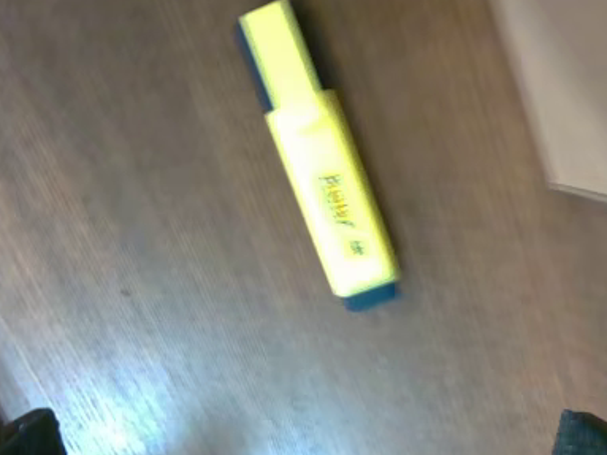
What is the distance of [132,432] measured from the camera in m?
0.230

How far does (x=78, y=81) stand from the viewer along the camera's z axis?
0.202 meters

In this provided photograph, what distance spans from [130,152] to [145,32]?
1.80 inches

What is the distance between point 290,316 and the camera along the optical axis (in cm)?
21.6

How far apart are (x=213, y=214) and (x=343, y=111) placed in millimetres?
66

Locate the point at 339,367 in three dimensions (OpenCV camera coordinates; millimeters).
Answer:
(16, 60, 219)

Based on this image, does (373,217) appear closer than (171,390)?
Yes

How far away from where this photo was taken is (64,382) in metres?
0.227

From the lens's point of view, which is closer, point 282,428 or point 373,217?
point 373,217

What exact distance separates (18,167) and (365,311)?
153 mm

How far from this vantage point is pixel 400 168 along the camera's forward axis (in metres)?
0.203

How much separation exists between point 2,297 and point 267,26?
6.22 inches

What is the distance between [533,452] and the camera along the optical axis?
223 millimetres

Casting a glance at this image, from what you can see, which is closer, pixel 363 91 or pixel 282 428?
pixel 363 91

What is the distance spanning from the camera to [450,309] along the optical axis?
212 millimetres

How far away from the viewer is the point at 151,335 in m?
0.221

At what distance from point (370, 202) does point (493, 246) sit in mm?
55

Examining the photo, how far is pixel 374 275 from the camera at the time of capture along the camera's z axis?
0.652 feet

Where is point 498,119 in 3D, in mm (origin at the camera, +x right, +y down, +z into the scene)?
(75, -41, 197)

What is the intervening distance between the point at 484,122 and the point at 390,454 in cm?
14.8

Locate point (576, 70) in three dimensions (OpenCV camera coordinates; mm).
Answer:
(90, -52, 170)
